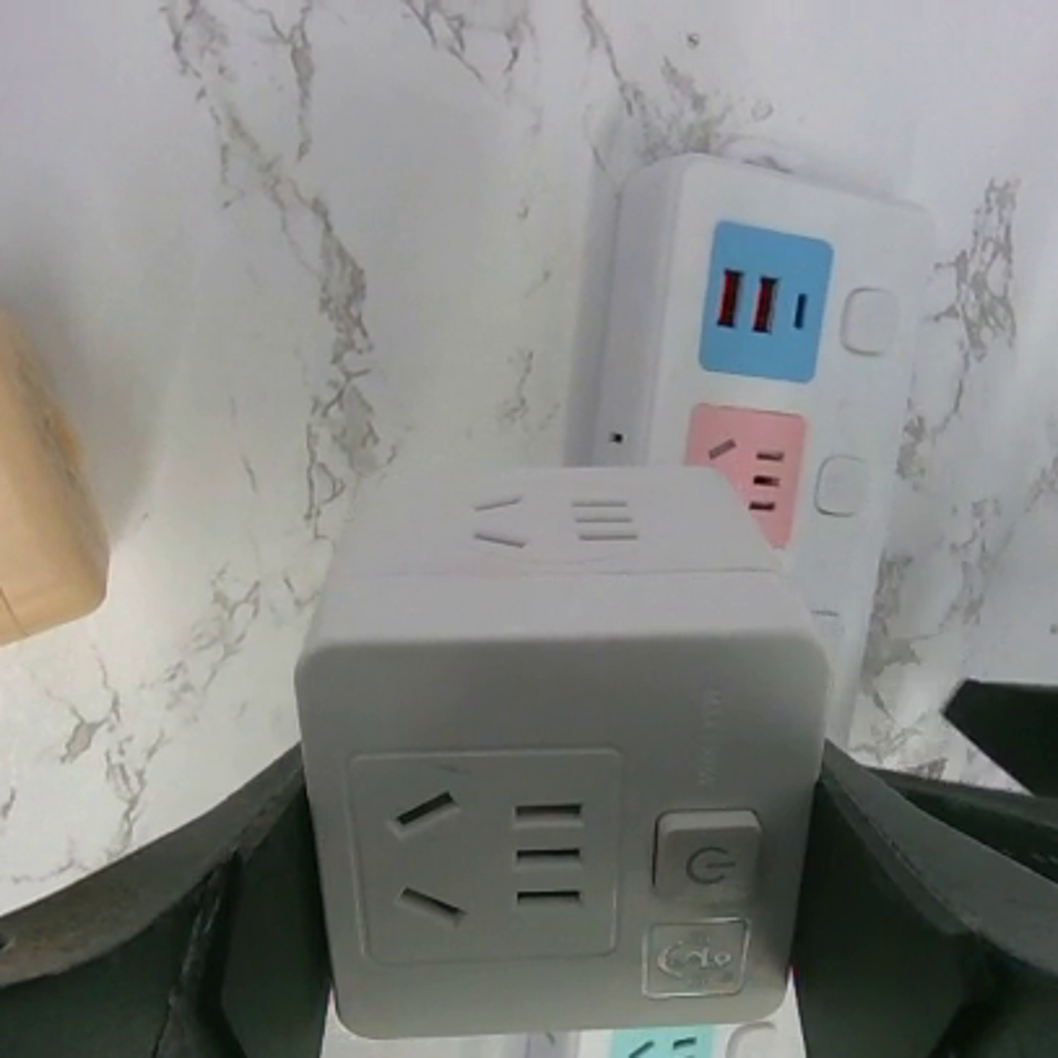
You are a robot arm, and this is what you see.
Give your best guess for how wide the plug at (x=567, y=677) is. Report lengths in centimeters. roughly 5.6 centimeters
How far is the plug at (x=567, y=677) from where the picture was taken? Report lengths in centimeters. roughly 10.7 centimeters
